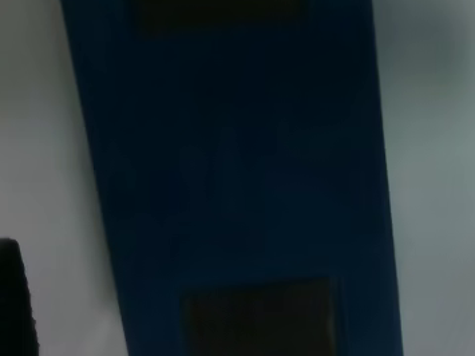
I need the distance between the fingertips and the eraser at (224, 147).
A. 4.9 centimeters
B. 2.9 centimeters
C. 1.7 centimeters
A
